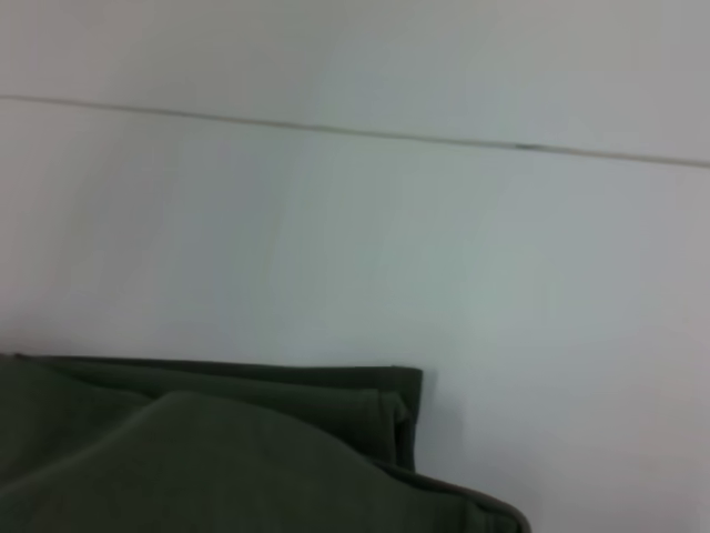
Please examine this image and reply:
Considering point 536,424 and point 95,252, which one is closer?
point 536,424

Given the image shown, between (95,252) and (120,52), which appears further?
(120,52)

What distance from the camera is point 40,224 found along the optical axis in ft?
1.252

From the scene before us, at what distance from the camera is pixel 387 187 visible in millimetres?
356

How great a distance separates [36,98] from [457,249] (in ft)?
0.968

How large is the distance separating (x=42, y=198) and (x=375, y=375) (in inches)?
8.99

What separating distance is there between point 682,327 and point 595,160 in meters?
0.097

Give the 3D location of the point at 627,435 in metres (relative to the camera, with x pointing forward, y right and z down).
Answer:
(0.275, 0.108, 0.067)

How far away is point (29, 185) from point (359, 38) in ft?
0.708

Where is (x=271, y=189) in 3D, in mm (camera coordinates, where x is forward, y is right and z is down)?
(368, -50, -44)

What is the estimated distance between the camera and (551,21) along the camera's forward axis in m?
0.397

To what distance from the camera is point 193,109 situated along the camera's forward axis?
1.338 feet

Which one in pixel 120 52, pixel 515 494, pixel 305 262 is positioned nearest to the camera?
pixel 515 494

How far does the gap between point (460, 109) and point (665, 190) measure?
0.115 meters

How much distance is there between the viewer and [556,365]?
294 millimetres

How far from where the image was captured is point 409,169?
36.0cm

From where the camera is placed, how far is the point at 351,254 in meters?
0.339

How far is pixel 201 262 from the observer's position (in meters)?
0.351

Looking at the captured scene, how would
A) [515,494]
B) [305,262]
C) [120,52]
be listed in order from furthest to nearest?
[120,52], [305,262], [515,494]

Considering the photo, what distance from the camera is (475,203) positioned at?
13.48 inches

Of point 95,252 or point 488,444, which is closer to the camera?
point 488,444

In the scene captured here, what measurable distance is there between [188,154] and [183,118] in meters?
0.030

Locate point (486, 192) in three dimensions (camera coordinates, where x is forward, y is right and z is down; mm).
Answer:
(345, 64, -40)
